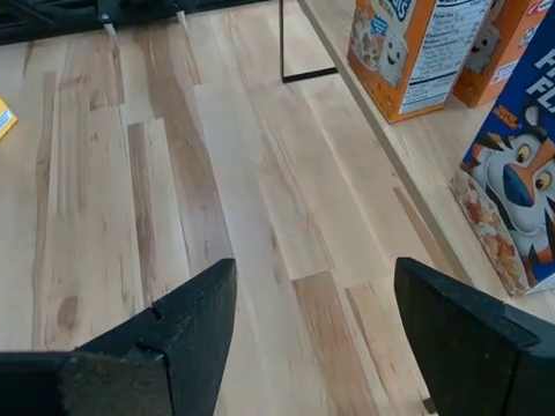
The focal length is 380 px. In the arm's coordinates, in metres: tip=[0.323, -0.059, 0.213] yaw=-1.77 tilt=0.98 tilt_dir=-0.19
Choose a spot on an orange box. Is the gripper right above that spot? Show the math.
Orange box: at (409, 52)
Spot straight below the gripper: (302, 398)
Offset right in the picture ~ 0.058 m
Offset up in the picture ~ 0.142 m
Picture right, in the arm's axes = (cos(yaw), sin(yaw)) = (cos(-1.77), sin(-1.77)) = (-0.198, -0.980)
Picture up, in the arm's axes = (-sin(yaw), cos(yaw)) = (0.980, -0.198)
Move = offset right * picture right + offset up * picture up = 0.058 * (-0.198, -0.980) + 0.142 * (0.980, -0.198) = (0.128, -0.085) m
Goal = tip + move = (0.323, -0.059) + (0.128, -0.085) = (0.451, -0.144) m
Length of the move = sqrt(0.128**2 + (-0.085)**2) = 0.154 m
Lined up (within 0.02 m)? 0.154 >= 0.02, so no
